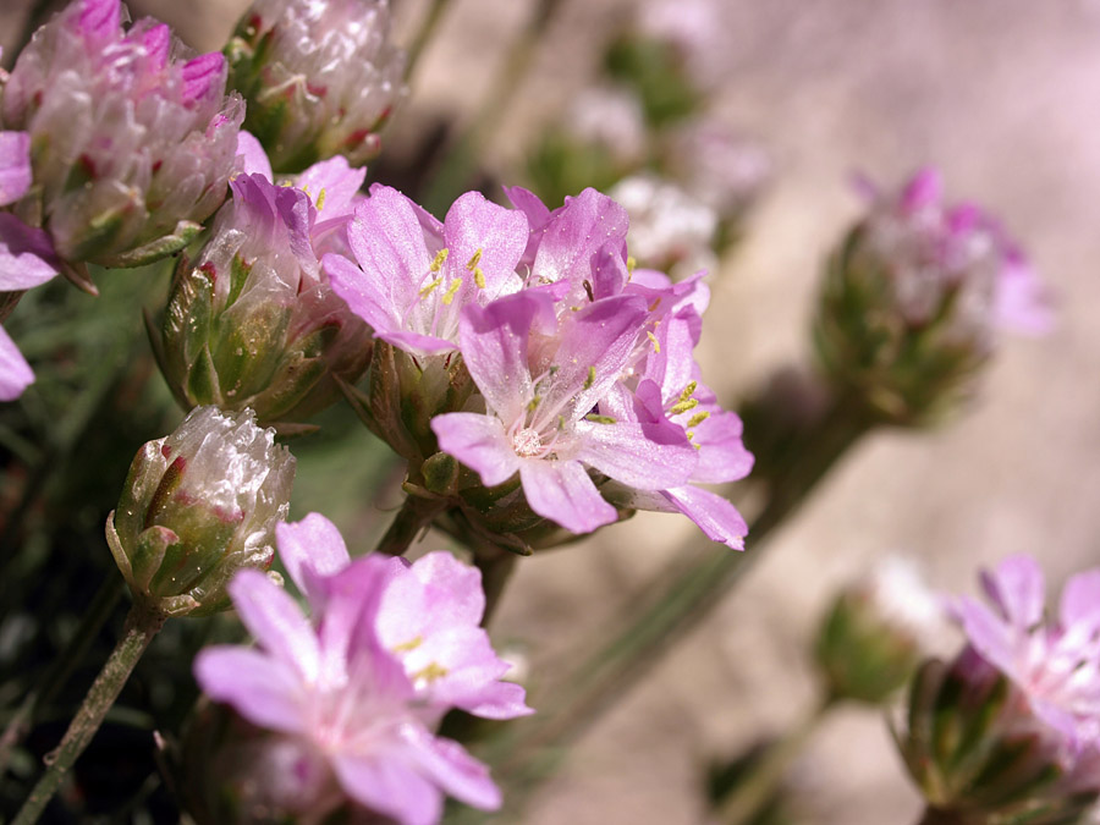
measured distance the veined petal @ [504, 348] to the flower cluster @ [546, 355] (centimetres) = 0.3
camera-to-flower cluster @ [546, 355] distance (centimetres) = 6.9
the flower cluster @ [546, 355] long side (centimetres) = 2.0
